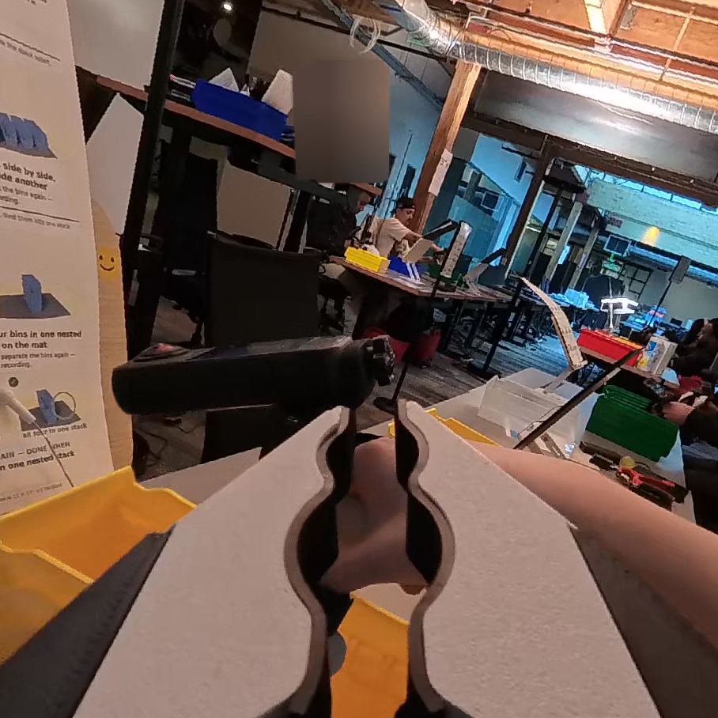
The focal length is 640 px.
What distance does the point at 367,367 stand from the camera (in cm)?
28.3

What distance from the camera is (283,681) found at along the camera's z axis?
6.8cm

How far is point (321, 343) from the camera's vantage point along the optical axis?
28.9 centimetres

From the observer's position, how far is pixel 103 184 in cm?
511.1

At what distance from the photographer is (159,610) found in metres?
0.08

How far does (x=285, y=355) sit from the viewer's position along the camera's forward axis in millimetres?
281
